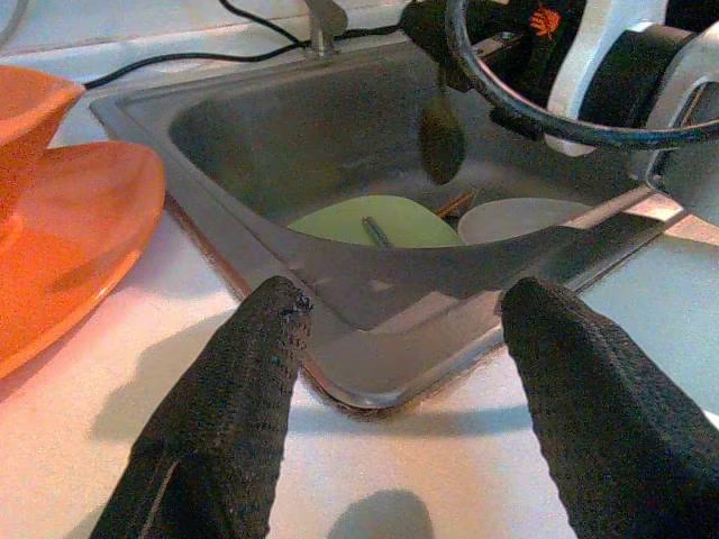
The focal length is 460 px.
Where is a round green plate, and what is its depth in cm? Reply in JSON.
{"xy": [382, 220], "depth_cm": 53.1}
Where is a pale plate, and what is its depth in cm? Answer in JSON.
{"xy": [529, 218], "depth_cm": 48.7}
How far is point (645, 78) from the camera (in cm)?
15.0
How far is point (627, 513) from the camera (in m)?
0.060
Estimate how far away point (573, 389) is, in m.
0.073
